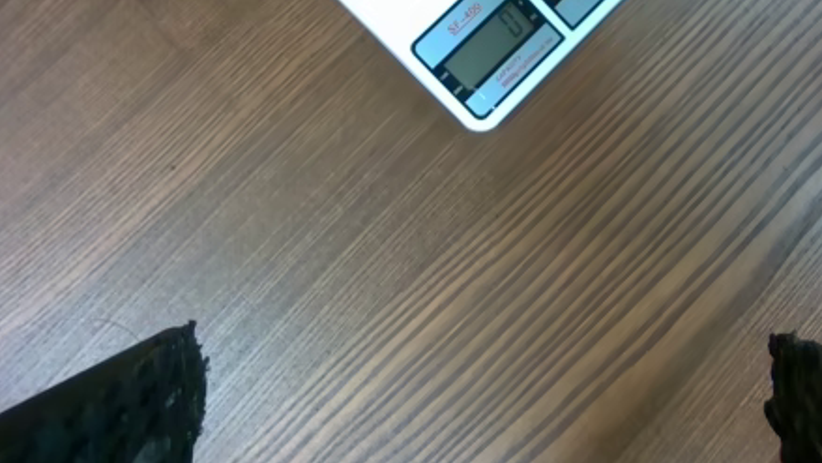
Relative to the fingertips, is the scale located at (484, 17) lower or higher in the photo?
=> higher
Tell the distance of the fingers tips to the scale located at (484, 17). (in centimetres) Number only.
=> 25.6
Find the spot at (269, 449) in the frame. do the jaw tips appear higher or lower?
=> higher
